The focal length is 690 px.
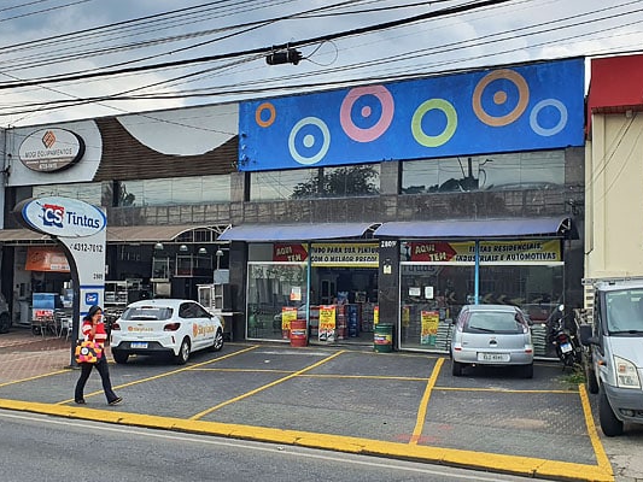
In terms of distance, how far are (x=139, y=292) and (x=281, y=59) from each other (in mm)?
13072

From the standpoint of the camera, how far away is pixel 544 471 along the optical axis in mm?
7511

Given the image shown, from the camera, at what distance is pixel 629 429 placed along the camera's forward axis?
9.38 meters

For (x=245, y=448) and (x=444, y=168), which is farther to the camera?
(x=444, y=168)

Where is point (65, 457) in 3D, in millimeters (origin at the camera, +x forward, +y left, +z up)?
(7975, 2923, -2476)

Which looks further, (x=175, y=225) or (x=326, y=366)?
(x=175, y=225)

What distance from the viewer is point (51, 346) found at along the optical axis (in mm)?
20067

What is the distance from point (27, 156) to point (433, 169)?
15.1m

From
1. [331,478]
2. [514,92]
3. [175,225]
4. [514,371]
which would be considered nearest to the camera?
[331,478]

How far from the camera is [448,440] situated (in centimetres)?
909

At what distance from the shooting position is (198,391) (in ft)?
42.6

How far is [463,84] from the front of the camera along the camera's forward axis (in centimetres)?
1835

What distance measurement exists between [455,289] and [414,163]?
3653 mm

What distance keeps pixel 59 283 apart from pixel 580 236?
18550 mm

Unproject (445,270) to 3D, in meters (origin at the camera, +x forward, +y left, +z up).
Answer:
(18.31, -3.30, -0.78)

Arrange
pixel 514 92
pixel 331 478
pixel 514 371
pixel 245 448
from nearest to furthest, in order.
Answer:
pixel 331 478 → pixel 245 448 → pixel 514 371 → pixel 514 92

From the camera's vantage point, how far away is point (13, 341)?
2127cm

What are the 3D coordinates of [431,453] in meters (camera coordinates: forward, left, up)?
(8.35, -1.33, -2.58)

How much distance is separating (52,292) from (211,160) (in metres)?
9.01

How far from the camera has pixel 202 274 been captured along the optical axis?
2412 cm

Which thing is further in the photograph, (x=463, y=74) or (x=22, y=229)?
(x=22, y=229)

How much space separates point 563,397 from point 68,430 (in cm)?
815

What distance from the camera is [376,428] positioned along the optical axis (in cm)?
985
